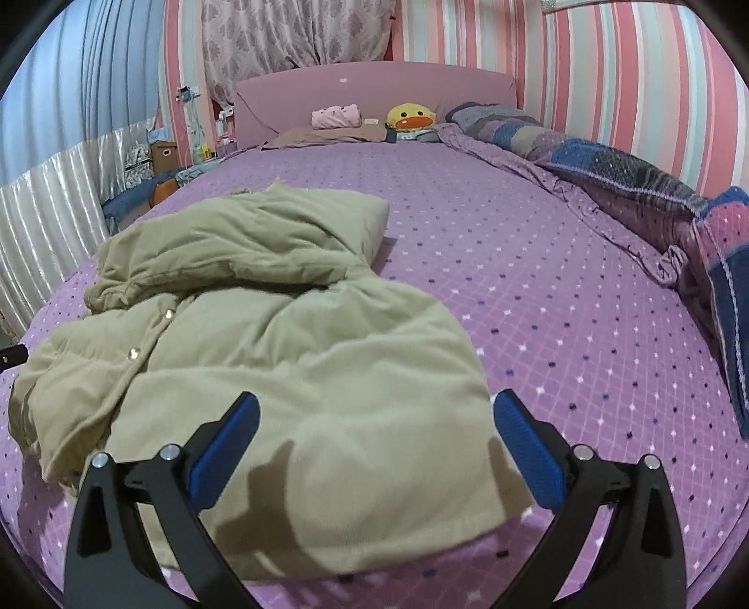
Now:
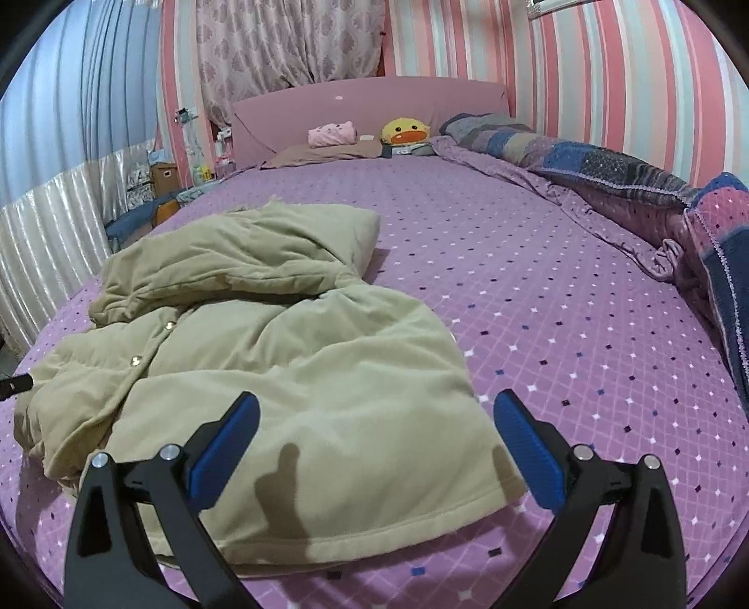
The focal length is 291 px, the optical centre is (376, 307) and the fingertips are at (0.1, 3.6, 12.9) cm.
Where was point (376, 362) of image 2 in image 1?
[392, 363]
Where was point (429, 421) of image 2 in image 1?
[449, 428]
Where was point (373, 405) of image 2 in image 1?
[391, 410]
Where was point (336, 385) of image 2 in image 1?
[349, 386]
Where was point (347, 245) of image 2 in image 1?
[357, 234]
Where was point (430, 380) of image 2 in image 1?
[450, 385]
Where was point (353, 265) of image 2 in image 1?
[363, 256]
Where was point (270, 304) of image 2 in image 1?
[275, 293]
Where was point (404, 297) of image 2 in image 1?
[419, 294]
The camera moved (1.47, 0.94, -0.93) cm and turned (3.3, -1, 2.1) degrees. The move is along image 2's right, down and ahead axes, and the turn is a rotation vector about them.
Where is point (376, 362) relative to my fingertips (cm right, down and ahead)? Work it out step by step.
In image 1: (392, 363)
Lens distortion: small
Without the rotation = (392, 363) rotated by (-3.3, 1, -2.1) degrees = (400, 380)
Parallax in x = 400 − 376 = 24 px
Pixels from centre = 400 − 376 = 24 px
Depth = (focal length × move right − pixels from centre × move ahead) ÷ parallax = (291 × 1.47 − 24 × (-0.93)) ÷ 24 = (427.77 − (-22.32)) ÷ 24 = 450.09 ÷ 24 = 18.8 cm
Right of the camera = (x − centre x) × depth ÷ focal length = (376 − 376) × 18.8 ÷ 291 = 0.0 cm
Down from the camera = (y − centre y) × depth ÷ focal length = (362 − 307) × 18.8 ÷ 291 = 3.6 cm
Offset = (right, down, depth) − fingertips = (0.0, 3.6, 18.8) − (0.1, 3.6, 12.9) = (-0.1, 0.0, 5.9) cm
Between the fingers? no
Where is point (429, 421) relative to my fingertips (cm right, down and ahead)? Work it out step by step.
In image 1: (449, 428)
Lens distortion: too large to triangulate
Depth ≈ 14.4 cm
Right of the camera ≈ 2.8 cm
Down from the camera ≈ 6.0 cm
Offset = (right, down, depth) − fingertips = (2.8, 6.0, 14.4) − (0.1, 3.6, 12.9) = (2.7, 2.4, 1.5) cm
Between the fingers? no
